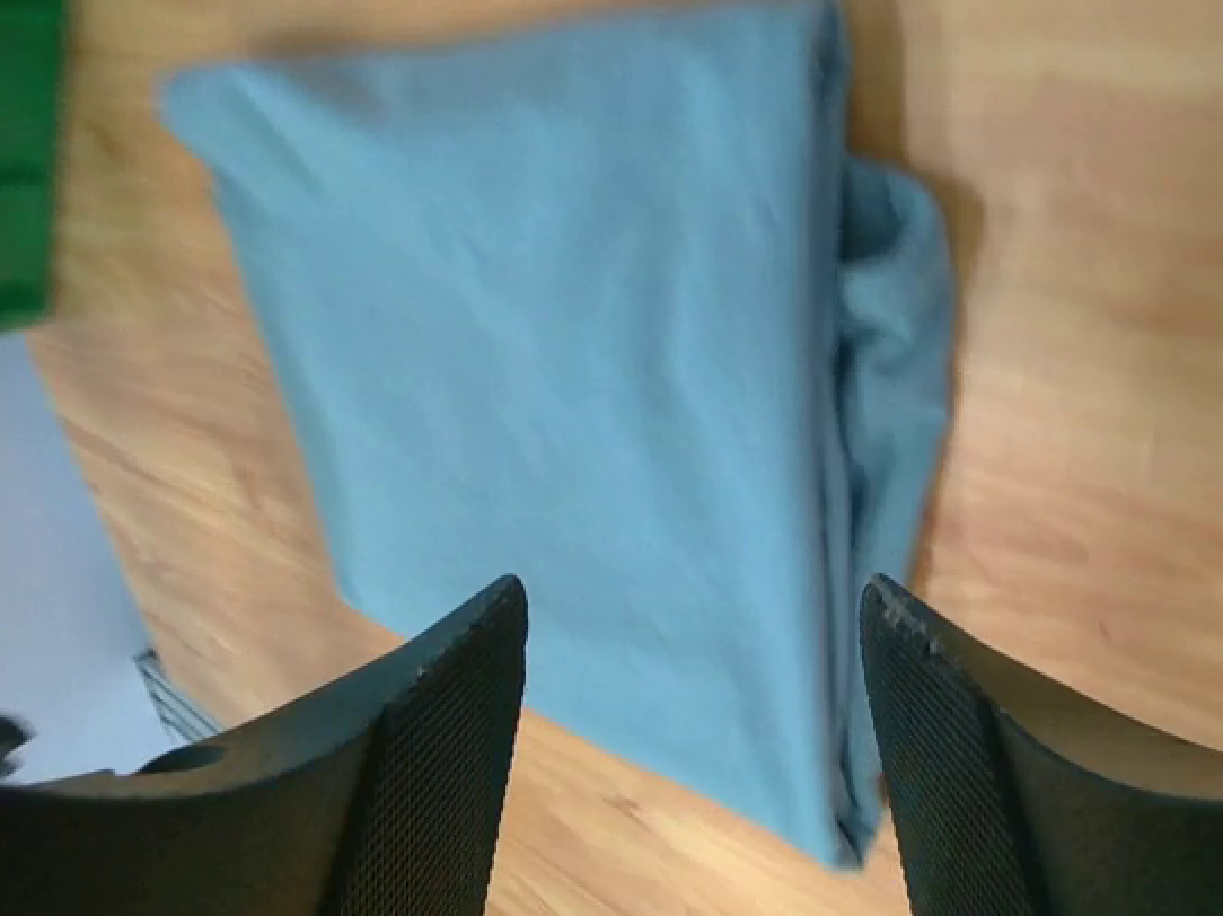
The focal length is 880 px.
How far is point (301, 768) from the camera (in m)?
0.068
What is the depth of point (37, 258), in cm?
52.0
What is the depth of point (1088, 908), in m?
0.064
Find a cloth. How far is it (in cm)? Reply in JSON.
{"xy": [608, 337], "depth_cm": 22.0}
